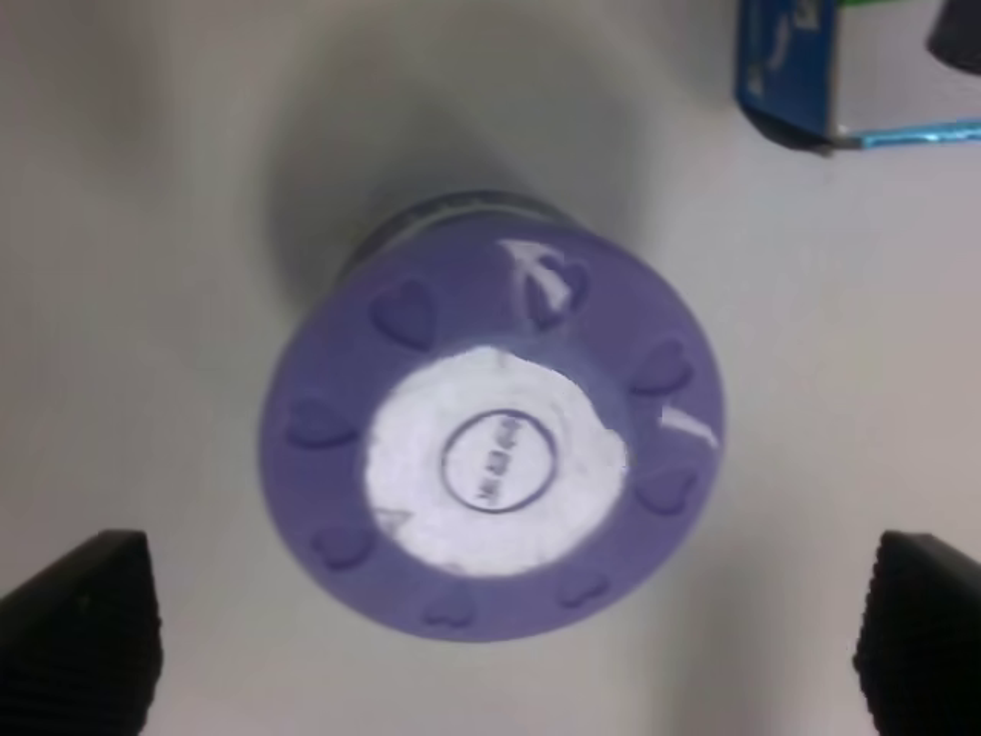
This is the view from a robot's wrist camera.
From fingertips to the tub located at x=494, y=462, what's the distance? (in inches) Format: JSON -> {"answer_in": 1.2}
